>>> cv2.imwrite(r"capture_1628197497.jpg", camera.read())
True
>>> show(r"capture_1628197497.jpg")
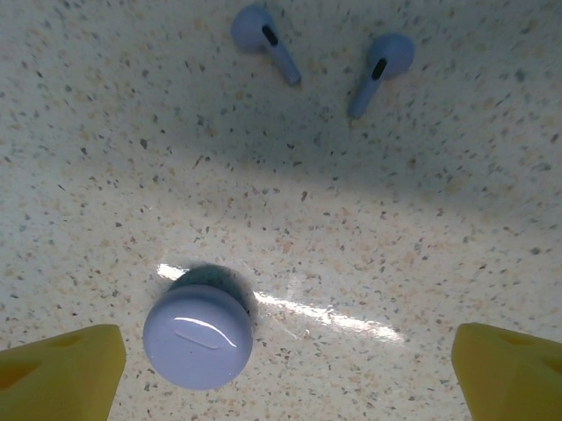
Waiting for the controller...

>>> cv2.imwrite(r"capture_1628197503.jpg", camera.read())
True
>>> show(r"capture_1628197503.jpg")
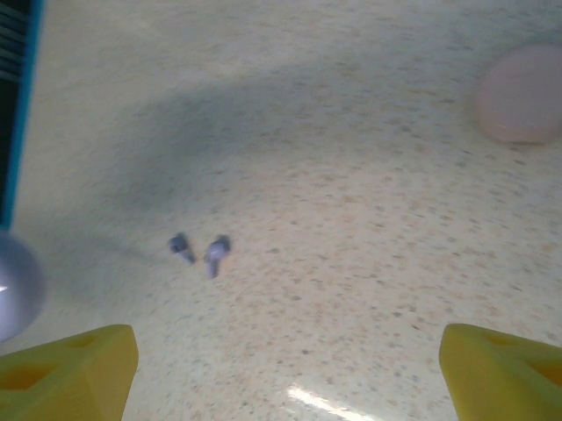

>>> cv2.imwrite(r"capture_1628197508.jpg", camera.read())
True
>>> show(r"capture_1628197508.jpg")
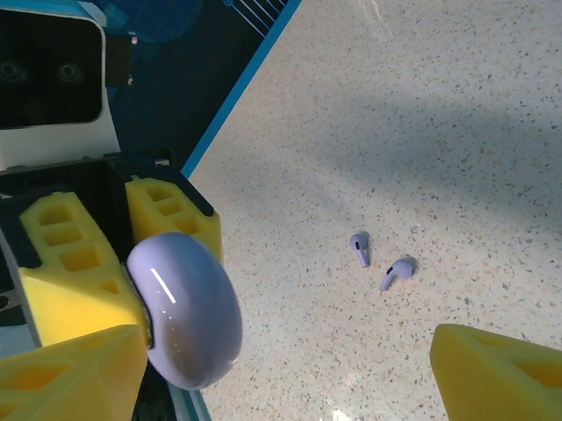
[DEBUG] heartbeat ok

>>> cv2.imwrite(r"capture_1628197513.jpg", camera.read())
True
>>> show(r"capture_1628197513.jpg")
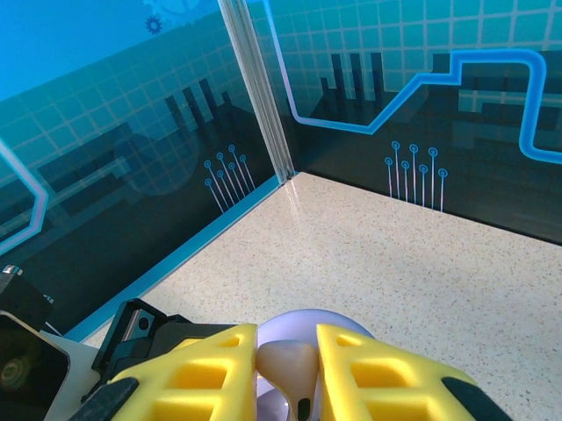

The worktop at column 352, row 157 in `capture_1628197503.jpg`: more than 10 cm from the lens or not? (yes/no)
Yes

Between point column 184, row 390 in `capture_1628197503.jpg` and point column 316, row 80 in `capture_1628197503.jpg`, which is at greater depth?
Point column 184, row 390 in `capture_1628197503.jpg`

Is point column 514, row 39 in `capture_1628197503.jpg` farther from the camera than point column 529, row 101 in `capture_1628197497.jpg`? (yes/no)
Yes

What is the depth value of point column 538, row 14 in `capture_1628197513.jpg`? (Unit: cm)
40.2 cm

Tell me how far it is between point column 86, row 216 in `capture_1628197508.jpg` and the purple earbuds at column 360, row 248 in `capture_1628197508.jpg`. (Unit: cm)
23.8 cm

